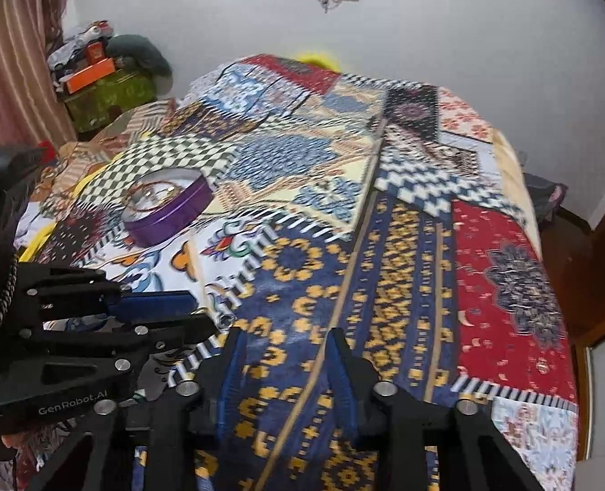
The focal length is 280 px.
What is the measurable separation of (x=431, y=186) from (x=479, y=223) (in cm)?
6.5

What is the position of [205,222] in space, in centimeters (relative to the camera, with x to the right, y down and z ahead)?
(-9.0, -2.2, 24.8)

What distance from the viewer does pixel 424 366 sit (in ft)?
0.471

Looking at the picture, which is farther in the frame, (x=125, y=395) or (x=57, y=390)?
(x=125, y=395)

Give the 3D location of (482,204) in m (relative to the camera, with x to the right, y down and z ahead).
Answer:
(0.210, -0.052, 0.273)

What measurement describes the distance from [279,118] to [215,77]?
0.742 feet

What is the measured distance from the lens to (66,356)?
0.081m

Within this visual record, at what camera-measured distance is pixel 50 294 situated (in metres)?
0.104

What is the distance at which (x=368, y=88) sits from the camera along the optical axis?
668 mm

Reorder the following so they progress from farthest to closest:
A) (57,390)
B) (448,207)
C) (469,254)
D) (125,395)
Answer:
(448,207) → (469,254) → (125,395) → (57,390)

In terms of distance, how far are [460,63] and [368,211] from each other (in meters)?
1.333

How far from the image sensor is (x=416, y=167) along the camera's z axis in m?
0.297

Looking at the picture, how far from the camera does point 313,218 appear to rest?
0.726 feet

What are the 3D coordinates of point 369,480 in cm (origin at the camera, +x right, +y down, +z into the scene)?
(3.3, 10.4, 8.9)

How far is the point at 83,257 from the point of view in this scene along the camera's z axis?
231mm

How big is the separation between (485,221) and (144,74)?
1.845m

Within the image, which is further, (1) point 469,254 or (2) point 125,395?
(1) point 469,254

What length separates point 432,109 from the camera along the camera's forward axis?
0.572m

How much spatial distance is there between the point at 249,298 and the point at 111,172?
0.341m

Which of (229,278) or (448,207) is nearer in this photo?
(229,278)

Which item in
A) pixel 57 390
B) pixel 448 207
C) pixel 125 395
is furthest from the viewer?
pixel 448 207

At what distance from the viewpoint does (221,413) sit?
0.067m

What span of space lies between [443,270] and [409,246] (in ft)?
0.117
